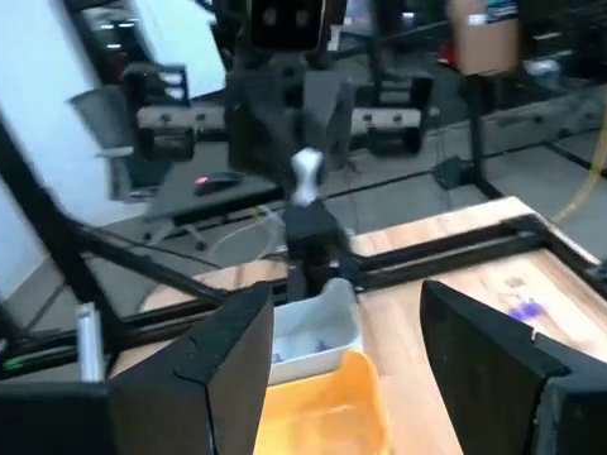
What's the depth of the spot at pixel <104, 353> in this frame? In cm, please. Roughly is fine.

69 centimeters

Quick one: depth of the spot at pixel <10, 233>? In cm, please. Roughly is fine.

295 centimeters

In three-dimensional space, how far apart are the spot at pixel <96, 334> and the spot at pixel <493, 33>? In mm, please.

2185 millimeters

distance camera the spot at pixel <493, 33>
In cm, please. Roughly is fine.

201 centimeters

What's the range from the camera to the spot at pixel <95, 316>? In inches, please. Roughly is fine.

26 inches

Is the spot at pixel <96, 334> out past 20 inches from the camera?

Yes

